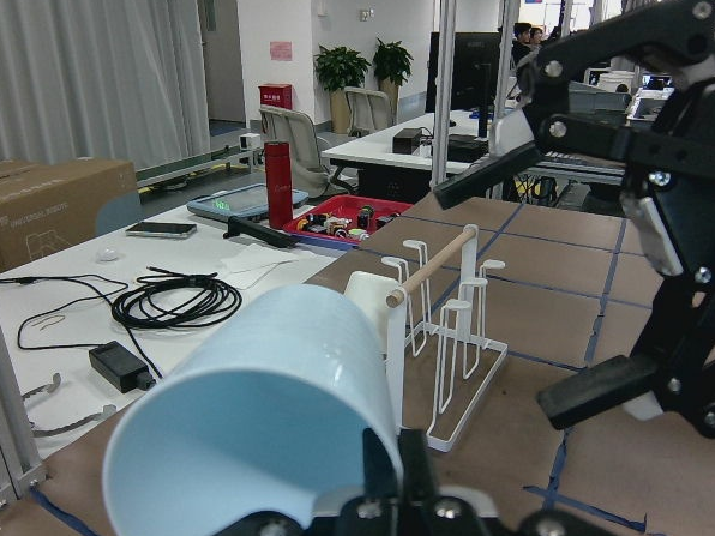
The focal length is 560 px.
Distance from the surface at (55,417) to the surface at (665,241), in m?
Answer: 0.794
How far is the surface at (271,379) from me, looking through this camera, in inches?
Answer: 7.6
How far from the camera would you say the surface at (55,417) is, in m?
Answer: 0.758
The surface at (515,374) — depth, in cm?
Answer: 73.1
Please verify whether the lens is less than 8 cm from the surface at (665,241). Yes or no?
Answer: No
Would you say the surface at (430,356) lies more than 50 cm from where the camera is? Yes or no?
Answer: Yes
